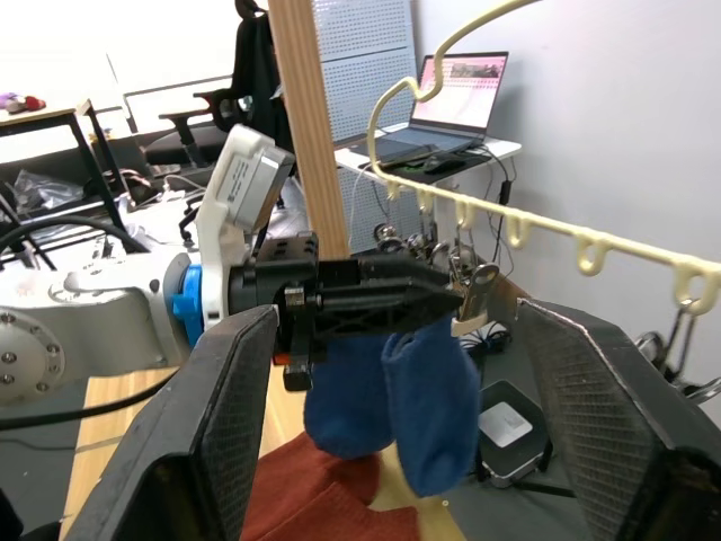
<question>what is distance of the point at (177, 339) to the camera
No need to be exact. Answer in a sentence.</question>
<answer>The camera sees the point at (177, 339) at a depth of 9 in.</answer>
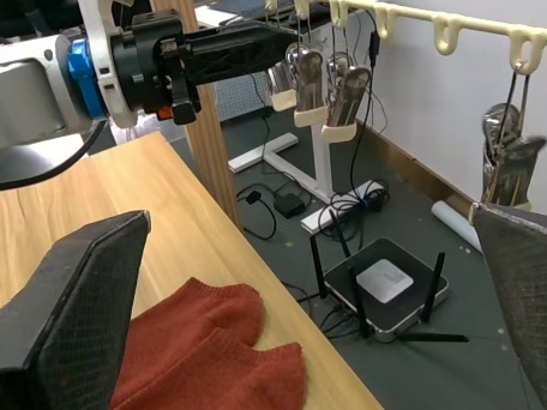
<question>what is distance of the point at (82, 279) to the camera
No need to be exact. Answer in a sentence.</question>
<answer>The camera sees the point at (82, 279) at a depth of 3 in.</answer>
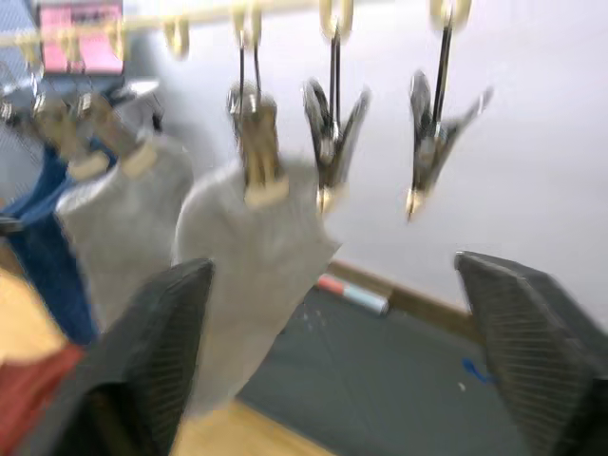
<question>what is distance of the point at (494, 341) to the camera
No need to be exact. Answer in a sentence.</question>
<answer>The camera sees the point at (494, 341) at a depth of 3 in.</answer>
